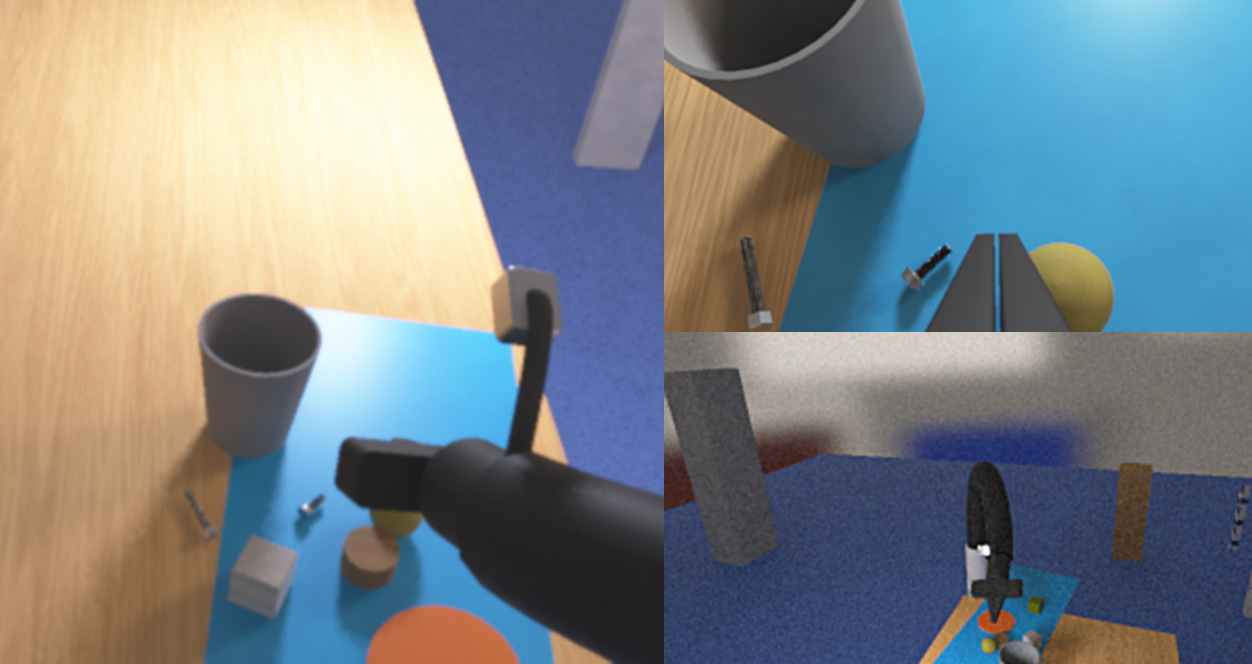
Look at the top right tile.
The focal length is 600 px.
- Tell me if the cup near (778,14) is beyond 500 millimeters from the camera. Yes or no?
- no
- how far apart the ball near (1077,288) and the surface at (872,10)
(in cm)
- 11.9 centimeters
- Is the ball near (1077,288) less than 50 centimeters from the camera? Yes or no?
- yes
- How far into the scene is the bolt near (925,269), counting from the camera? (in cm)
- 25.6 centimeters
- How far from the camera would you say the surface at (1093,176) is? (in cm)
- 26.4 centimeters
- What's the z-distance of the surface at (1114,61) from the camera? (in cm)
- 28.6 centimeters
